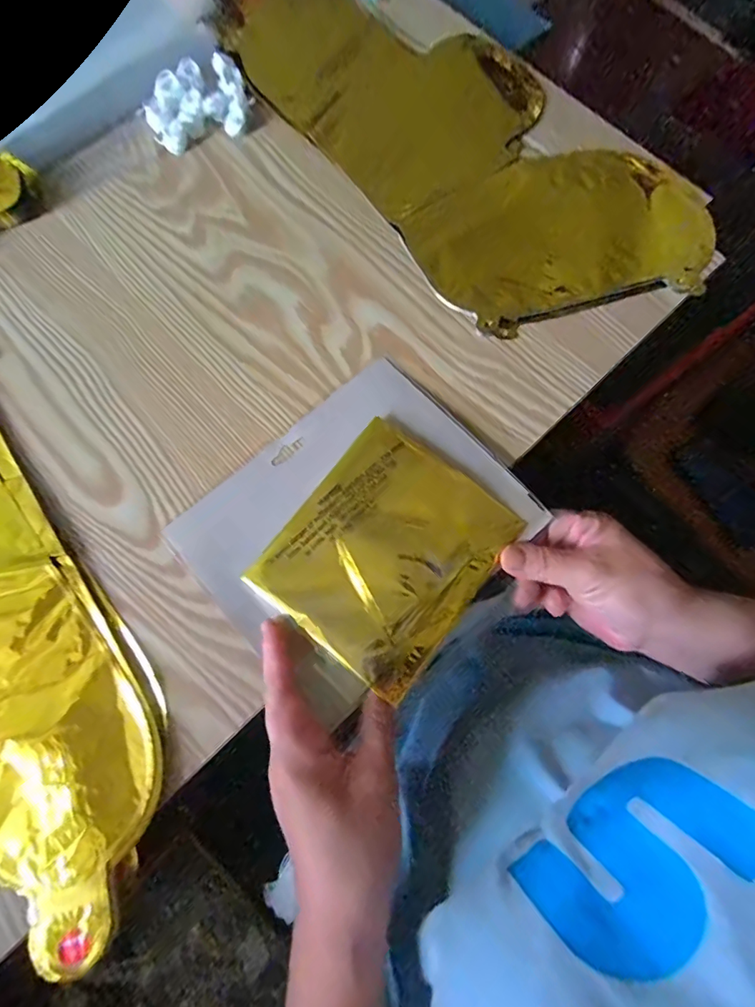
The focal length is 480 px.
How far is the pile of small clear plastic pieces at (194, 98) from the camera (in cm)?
40.7
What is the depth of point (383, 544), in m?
0.294
